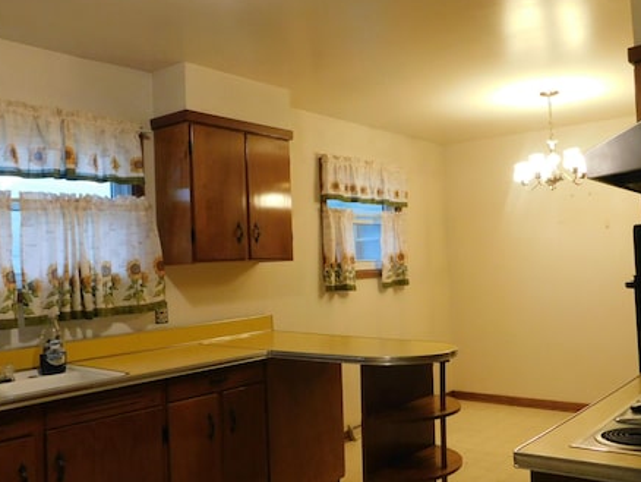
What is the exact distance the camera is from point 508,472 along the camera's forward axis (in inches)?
145

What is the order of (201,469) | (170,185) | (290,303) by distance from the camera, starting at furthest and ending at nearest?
(290,303), (170,185), (201,469)

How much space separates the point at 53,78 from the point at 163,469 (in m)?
1.99

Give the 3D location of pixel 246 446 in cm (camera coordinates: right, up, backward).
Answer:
(-37, -104, -309)

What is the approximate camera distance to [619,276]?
482cm

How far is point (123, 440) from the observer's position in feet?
8.66

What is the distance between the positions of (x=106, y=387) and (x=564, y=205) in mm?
4045

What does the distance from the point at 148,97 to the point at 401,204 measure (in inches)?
94.9

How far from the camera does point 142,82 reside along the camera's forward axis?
357 centimetres

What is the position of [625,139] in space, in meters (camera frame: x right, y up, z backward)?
(0.73, 0.24, -1.40)

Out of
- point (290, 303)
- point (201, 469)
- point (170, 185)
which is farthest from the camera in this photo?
point (290, 303)

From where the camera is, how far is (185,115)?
336cm

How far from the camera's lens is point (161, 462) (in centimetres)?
276

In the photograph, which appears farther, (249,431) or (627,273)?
(627,273)

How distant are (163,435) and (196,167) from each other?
1.40m

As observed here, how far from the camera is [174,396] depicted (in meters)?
2.82

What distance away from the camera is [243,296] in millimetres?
3964

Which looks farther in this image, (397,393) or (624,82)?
(624,82)

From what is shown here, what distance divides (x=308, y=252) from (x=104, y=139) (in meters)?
1.71

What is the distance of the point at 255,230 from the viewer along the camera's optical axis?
12.0 ft

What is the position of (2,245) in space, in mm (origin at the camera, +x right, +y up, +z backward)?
(-1408, -23, -2850)

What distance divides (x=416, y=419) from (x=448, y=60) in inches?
77.5

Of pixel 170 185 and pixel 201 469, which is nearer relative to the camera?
pixel 201 469
